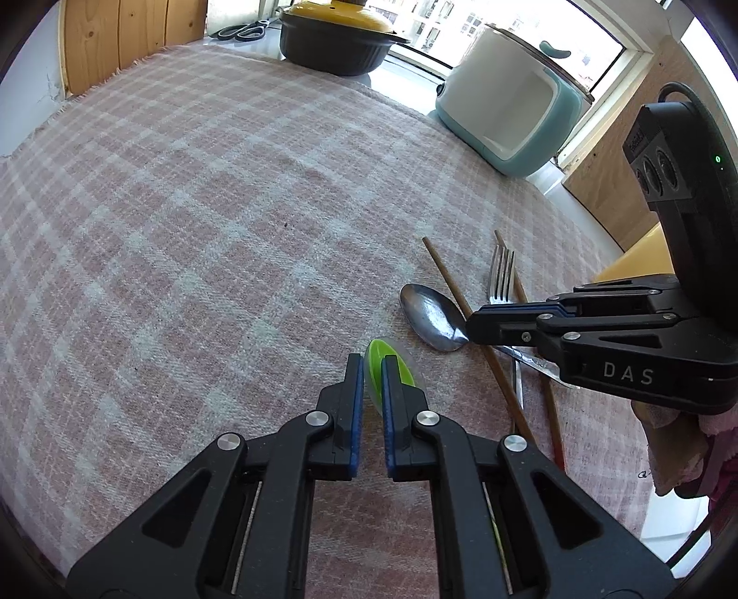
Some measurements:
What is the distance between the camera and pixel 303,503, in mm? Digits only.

50

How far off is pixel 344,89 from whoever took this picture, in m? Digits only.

0.265

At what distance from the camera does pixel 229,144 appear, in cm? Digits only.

17.4

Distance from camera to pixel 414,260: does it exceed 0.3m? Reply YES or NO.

NO

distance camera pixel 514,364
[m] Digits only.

0.164

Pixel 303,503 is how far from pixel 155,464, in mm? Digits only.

90

